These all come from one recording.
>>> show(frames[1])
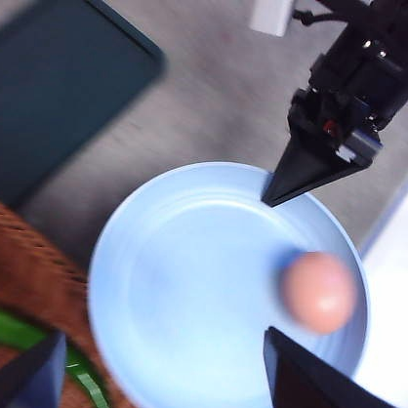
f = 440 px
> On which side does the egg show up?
Right
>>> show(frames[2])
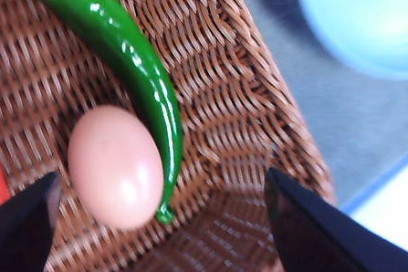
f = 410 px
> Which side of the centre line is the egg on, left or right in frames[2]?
Left
